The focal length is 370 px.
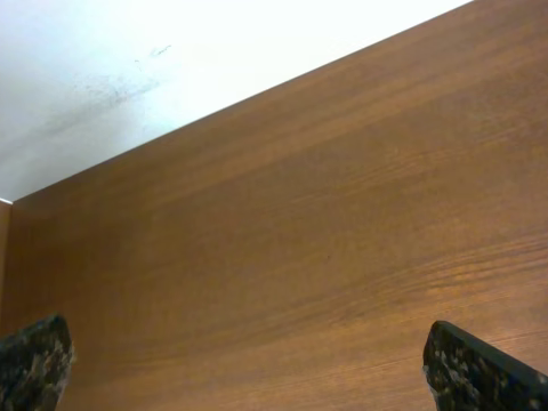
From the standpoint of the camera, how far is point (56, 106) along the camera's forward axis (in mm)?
608

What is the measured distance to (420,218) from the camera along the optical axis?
517mm

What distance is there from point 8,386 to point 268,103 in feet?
2.12

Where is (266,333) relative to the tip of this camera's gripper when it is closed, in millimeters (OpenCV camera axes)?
(-5, 149, 433)

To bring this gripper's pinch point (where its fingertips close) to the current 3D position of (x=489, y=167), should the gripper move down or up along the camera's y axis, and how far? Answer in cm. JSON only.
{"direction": "up", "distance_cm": 8.6}

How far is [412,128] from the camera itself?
56.9cm

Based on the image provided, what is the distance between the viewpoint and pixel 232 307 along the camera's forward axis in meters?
0.56

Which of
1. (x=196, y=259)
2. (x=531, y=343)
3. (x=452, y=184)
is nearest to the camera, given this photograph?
(x=531, y=343)

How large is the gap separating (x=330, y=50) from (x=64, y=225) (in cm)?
61.7

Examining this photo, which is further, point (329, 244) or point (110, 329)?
point (110, 329)

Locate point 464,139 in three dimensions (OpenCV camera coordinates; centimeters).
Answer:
(26.9, -9.3, 53.7)

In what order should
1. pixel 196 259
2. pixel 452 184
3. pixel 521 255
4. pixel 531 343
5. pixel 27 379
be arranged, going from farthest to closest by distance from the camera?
pixel 196 259, pixel 452 184, pixel 521 255, pixel 531 343, pixel 27 379

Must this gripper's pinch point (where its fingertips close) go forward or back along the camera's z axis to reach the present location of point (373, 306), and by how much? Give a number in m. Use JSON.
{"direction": "forward", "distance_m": 0.402}

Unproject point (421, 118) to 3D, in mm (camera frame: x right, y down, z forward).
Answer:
(222, -132, 569)

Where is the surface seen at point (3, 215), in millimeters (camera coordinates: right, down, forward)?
(-607, 22, 796)

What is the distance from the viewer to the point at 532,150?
503mm

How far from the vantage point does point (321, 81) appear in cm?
65.3

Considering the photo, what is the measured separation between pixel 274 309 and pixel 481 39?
51.9cm

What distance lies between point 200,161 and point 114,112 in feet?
0.57

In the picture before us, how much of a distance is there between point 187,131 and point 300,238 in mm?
321

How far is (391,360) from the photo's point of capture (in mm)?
467

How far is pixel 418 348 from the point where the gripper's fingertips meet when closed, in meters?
0.43

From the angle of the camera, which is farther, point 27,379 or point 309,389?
point 309,389

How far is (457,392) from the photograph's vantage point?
0.09 metres

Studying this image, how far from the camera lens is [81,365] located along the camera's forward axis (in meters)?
0.61

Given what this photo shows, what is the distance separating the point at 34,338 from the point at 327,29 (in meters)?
0.62

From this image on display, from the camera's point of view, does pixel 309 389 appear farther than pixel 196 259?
No
